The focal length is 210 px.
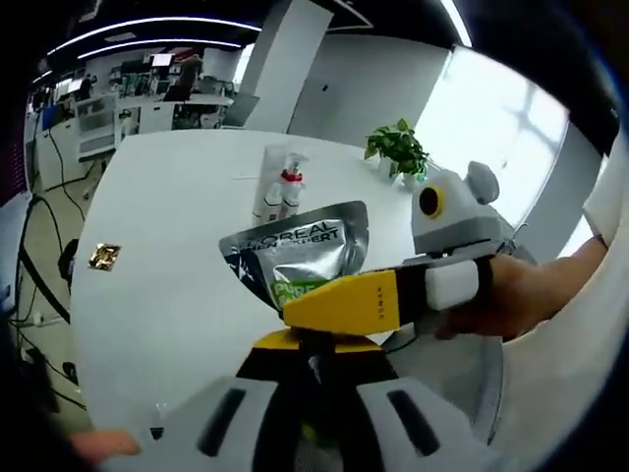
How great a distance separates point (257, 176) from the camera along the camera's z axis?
0.626 meters

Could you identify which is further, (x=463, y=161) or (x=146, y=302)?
(x=463, y=161)

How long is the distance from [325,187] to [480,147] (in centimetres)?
217.5

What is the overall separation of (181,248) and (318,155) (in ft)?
2.873

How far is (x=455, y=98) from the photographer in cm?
165.1

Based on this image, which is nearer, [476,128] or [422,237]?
[422,237]

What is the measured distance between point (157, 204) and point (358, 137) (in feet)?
9.315

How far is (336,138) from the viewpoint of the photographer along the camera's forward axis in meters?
2.940

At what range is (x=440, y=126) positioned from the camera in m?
1.914

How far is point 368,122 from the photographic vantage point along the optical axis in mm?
2534

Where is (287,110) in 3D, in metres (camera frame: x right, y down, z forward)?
(-0.451, -1.849, 2.631)

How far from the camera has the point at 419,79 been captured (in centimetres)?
185.8

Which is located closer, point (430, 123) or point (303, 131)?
point (430, 123)

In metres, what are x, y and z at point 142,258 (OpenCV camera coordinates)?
(-0.311, 0.039, 0.269)

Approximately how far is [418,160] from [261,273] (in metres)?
1.167

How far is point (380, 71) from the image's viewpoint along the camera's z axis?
2.150 metres

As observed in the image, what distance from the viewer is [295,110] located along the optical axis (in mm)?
3329

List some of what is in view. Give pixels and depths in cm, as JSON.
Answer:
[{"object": "white table", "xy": [167, 265], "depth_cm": 28.4}]
